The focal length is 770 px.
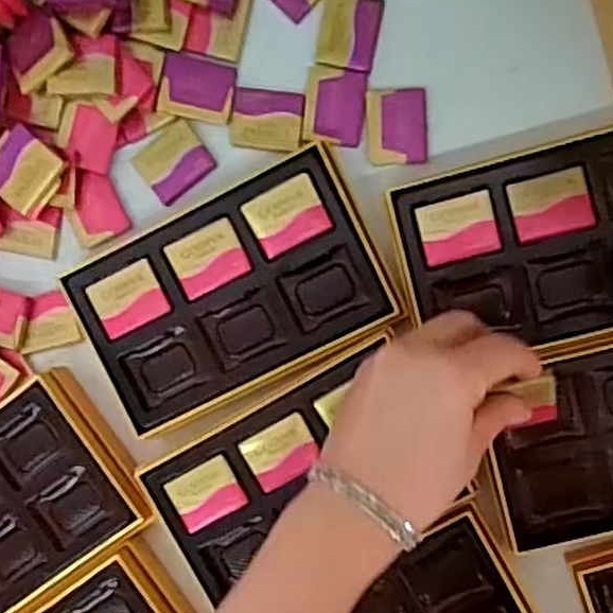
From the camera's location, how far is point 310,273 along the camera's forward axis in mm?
427

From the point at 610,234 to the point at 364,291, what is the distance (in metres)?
0.13

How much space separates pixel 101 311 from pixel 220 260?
0.07m

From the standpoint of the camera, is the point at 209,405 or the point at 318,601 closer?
the point at 318,601

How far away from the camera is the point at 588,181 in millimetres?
396

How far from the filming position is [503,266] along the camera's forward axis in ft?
1.33

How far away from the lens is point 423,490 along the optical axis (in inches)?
12.26

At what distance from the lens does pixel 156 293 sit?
1.441 ft

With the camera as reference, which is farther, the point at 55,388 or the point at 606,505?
the point at 55,388

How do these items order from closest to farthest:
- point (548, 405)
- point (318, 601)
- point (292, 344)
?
1. point (318, 601)
2. point (548, 405)
3. point (292, 344)

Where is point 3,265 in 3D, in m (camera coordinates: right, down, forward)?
(-0.178, -0.022, 0.488)

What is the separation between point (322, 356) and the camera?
16.69 inches

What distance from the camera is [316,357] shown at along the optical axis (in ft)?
1.39

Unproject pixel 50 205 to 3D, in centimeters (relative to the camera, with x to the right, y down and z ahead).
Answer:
(-14.5, -5.6, 47.2)

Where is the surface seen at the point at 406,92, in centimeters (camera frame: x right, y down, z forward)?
(5.6, -11.6, 44.1)

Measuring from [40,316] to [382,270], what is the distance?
0.674 ft

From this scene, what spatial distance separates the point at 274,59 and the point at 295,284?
12.7cm

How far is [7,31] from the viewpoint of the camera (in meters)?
0.47

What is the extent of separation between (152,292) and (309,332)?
8.8cm

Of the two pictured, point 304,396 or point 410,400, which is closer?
point 410,400

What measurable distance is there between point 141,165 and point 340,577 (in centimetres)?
27.0

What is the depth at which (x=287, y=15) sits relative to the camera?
1.495ft

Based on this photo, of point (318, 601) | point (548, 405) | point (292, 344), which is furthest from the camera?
point (292, 344)
